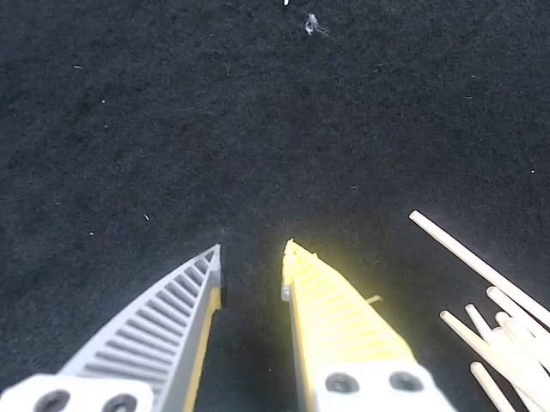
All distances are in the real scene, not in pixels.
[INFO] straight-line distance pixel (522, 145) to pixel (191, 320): 18.8 cm
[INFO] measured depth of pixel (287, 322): 16.3 cm
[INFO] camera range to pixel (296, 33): 19.1 cm
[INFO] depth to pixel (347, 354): 8.9 cm
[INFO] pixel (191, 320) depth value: 9.7 cm
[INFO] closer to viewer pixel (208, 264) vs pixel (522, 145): pixel (208, 264)
